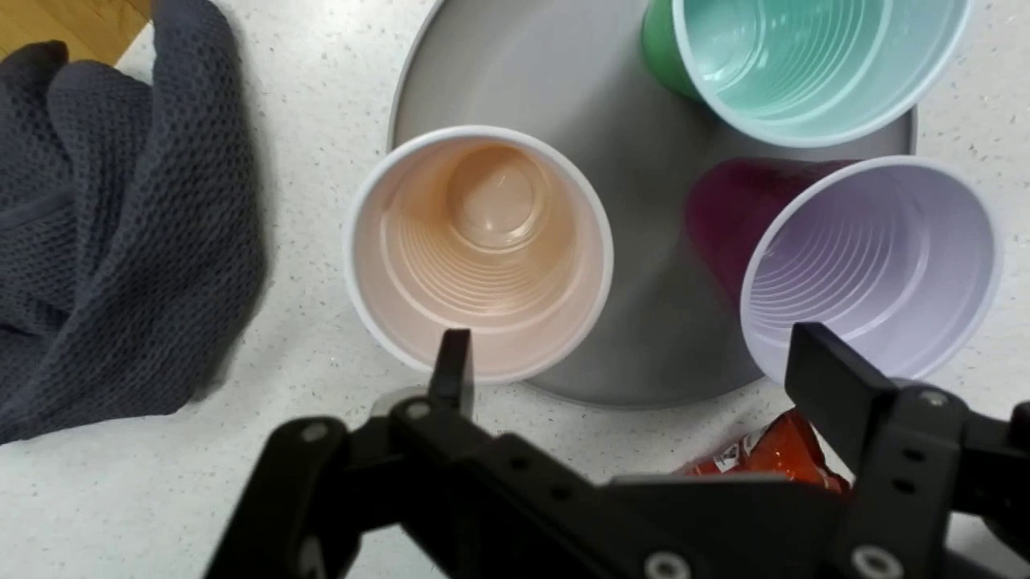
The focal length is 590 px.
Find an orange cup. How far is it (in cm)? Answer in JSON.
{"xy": [483, 256], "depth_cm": 29.8}
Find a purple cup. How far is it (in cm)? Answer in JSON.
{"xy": [869, 250], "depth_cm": 25.2}
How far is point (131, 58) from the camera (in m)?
0.289
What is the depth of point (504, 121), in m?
0.300
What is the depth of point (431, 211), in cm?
27.6
